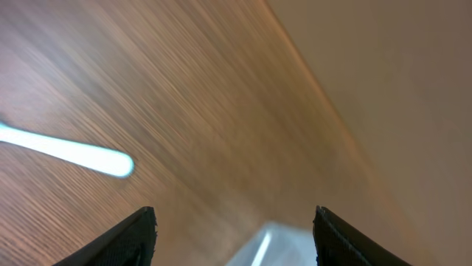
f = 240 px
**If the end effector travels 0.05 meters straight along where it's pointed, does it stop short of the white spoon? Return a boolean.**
True

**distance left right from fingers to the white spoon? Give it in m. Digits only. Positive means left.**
0.119

